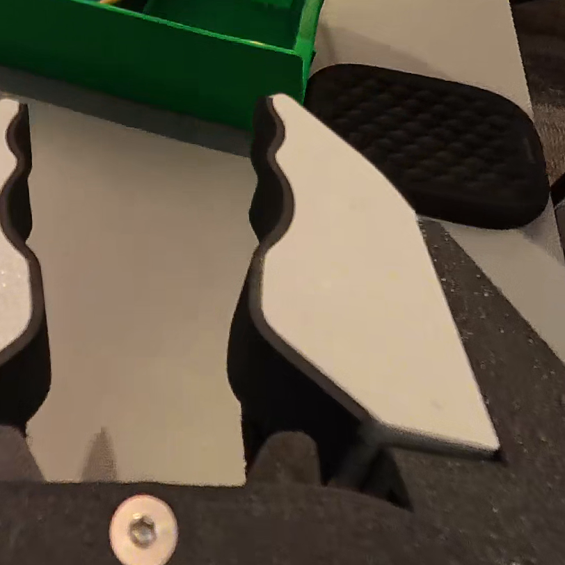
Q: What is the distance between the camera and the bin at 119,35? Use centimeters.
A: Roughly 34.4 cm from the viewpoint.
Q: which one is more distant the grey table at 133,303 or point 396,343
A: The grey table at 133,303, it's more distant.
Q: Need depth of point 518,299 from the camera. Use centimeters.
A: Close to 43.5 cm.
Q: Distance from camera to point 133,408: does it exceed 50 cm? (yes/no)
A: No.
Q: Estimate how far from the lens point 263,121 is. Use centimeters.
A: Roughly 11.7 cm.
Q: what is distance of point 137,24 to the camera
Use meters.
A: Close to 0.330 m.
